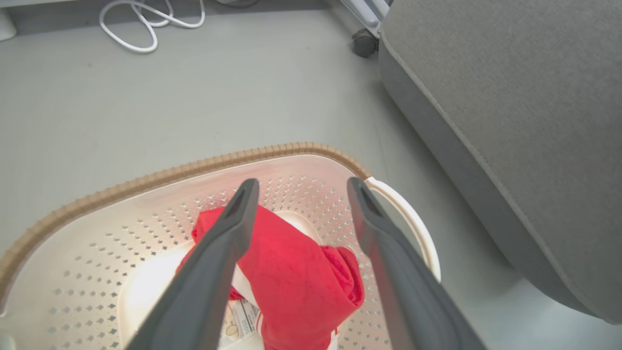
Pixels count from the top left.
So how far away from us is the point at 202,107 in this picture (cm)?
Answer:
roughly 40.2 centimetres
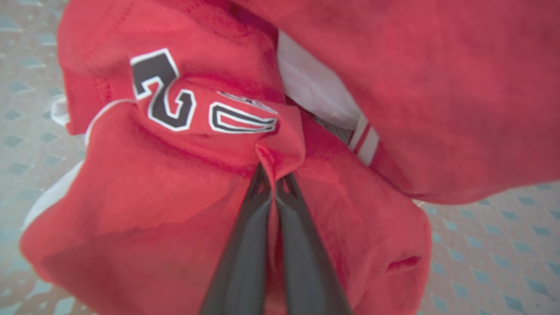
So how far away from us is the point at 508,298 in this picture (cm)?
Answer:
roughly 19.2 centimetres
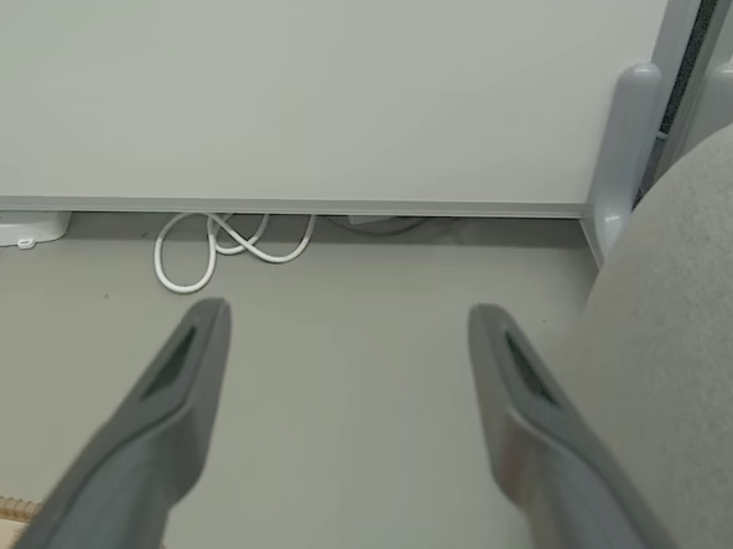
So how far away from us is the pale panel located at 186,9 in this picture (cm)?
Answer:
roughly 55.7 centimetres
